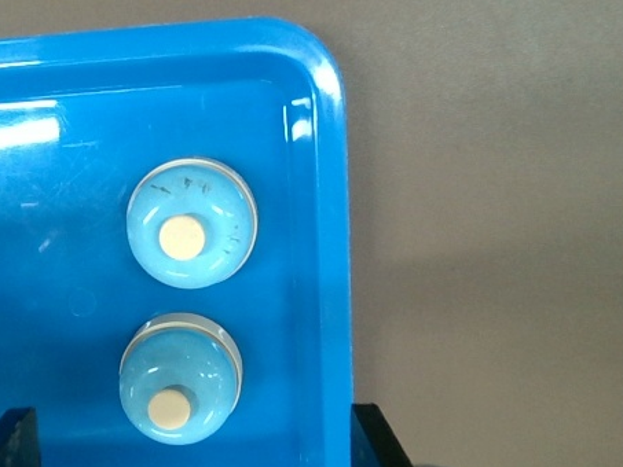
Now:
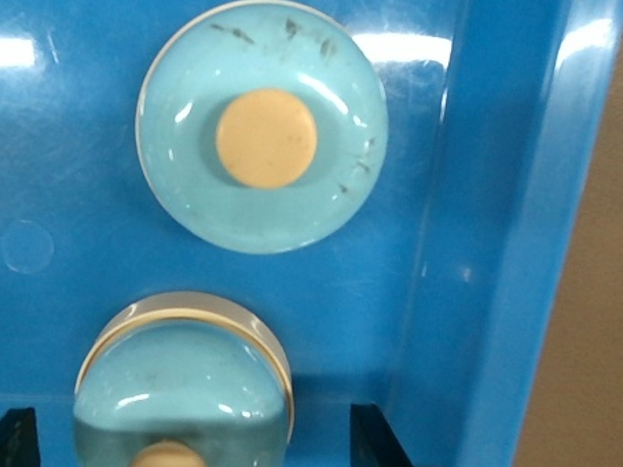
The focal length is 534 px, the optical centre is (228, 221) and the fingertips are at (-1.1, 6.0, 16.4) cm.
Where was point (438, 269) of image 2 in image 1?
[298, 278]
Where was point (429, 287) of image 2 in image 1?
[298, 288]
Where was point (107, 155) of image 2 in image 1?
[117, 247]
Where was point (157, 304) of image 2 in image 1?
[158, 320]
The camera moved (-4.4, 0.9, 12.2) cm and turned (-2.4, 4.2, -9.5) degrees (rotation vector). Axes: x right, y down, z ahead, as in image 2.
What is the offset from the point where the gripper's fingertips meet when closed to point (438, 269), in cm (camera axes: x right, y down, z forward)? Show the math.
Match in image 1: (298, 278)
Lens distortion: small
Corrected for the turn = (298, 278) rotated by (2.4, -4.2, 9.5) degrees = (250, 263)
Parallax in x = 250 − 438 = -188 px
Pixels from centre = 250 − 228 = 22 px
Depth = (focal length × move right − pixels from centre × move ahead) / parallax = (534 × (-4.4) − 22 × 12.2) / (-188) = (-2349.6 − 268.4) / (-188) = -2618 / (-188) = 13.9 cm
Right of the camera = (x − centre x) × depth / focal length = (438 − 228) × 13.9 / 534 = 5.5 cm
Down from the camera = (y − centre y) × depth / focal length = (269 − 221) × 13.9 / 534 = 1.2 cm
From the fingertips = (right, down, depth) − fingertips = (5.5, 1.2, 13.9) − (-1.1, 6.0, 16.4) = (6.6, -4.8, -2.5) cm
Between the fingers? no
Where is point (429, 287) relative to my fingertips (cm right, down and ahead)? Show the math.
Match in image 1: (298, 288)
Lens distortion: small
Corrected for the turn = (298, 288) rotated by (2.4, -4.2, 9.5) degrees = (248, 272)
Parallax in x = 248 − 429 = -181 px
Pixels from centre = 248 − 228 = 20 px
Depth = (focal length × move right − pixels from centre × move ahead) / parallax = (534 × (-4.4) − 20 × 12.2) / (-181) = (-2349.6 − 244) / (-181) = -2593.6 / (-181) = 14.3 cm
Right of the camera = (x − centre x) × depth / focal length = (429 − 228) × 14.3 / 534 = 5.4 cm
Down from the camera = (y − centre y) × depth / focal length = (287 − 221) × 14.3 / 534 = 1.8 cm
From the fingertips = (right, down, depth) − fingertips = (5.4, 1.8, 14.3) − (-1.1, 6.0, 16.4) = (6.5, -4.2, -2.1) cm
Between the fingers? no
